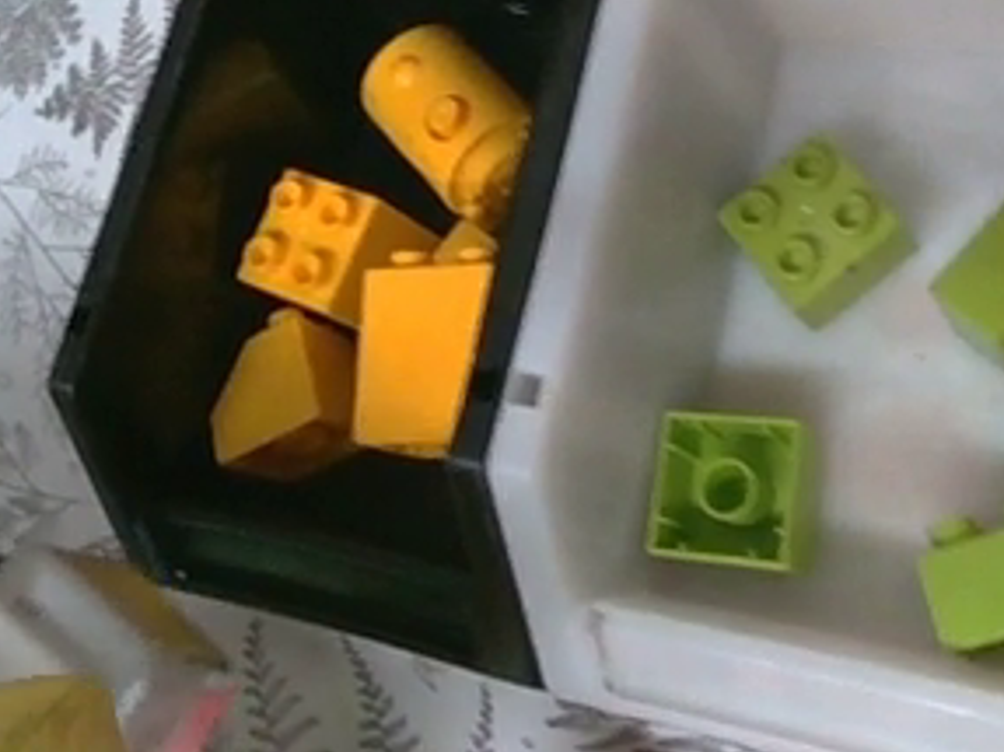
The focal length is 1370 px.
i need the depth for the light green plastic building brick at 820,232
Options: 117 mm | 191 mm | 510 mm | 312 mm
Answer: 312 mm
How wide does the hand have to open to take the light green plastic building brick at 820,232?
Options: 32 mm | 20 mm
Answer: 32 mm
